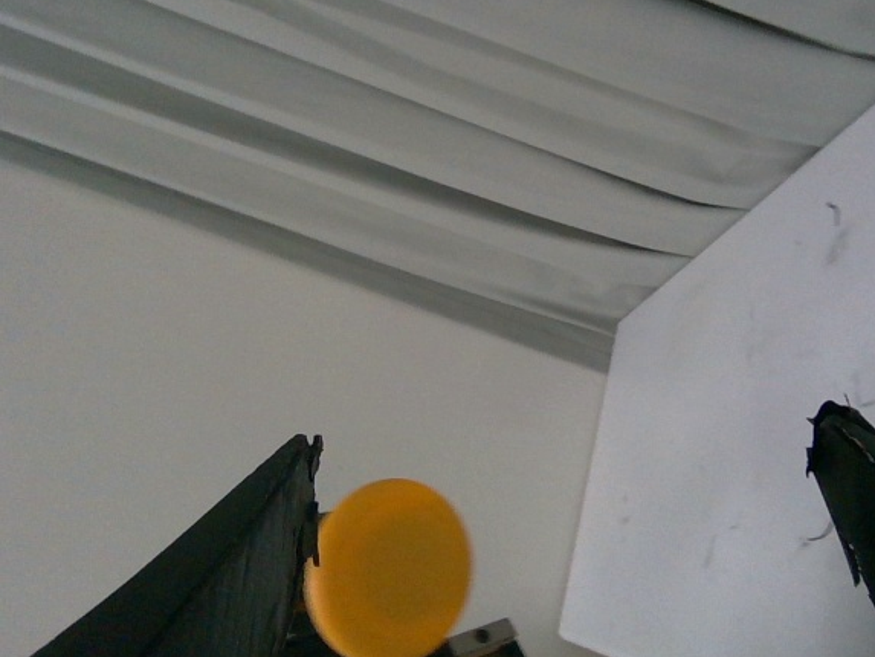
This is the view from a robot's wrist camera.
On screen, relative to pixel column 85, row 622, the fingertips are higher.
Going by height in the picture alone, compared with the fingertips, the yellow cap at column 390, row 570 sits lower.
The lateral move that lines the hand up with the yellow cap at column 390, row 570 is 28 mm left.
